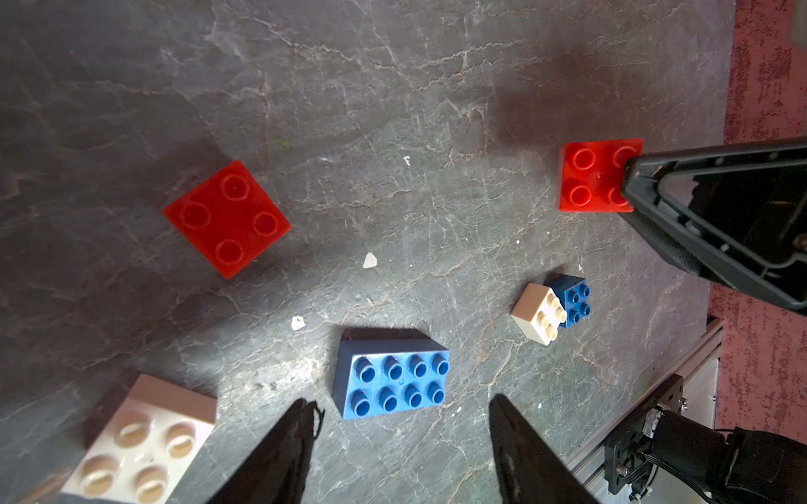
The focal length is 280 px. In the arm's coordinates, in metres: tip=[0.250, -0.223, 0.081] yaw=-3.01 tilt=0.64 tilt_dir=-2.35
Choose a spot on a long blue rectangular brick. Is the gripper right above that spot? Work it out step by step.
Long blue rectangular brick: at (393, 379)
Spot straight below the gripper: (338, 340)
Error right in the image ≈ 0.023 m
Error up in the image ≈ -0.018 m
Image right, in the arm's axes = (cos(yaw), sin(yaw)) = (cos(-3.01), sin(-3.01)) = (-0.991, -0.131)
Image up, in the arm's axes = (-sin(yaw), cos(yaw)) = (0.131, -0.991)
Move = error right × image right + error up × image up = 0.023 × (-0.991, -0.131) + (-0.018) × (0.131, -0.991) = (-0.025, 0.015) m
New position = tip + move = (0.250, -0.223) + (-0.025, 0.015) = (0.225, -0.208) m
Distance to move = √((-0.025)² + 0.015²) = 0.029 m
Lined up (within 0.02 m)? 0.029 ≥ 0.02, so no
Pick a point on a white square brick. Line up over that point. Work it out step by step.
White square brick: at (140, 440)
Spot straight below the gripper: (338, 340)
Error right in the image ≈ -0.078 m
Error up in the image ≈ -0.012 m
Image right, in the arm's axes = (cos(yaw), sin(yaw)) = (cos(-3.01), sin(-3.01)) = (-0.991, -0.131)
Image up, in the arm's axes = (-sin(yaw), cos(yaw)) = (0.131, -0.991)
Move = error right × image right + error up × image up = -0.078 × (-0.991, -0.131) + (-0.012) × (0.131, -0.991) = (0.076, 0.022) m
New position = tip + move = (0.250, -0.223) + (0.076, 0.022) = (0.326, -0.201) m
Distance to move = √(0.076² + 0.022²) = 0.079 m
Lined up before the move (within 0.02 m)? 0.079 ≥ 0.02, so no
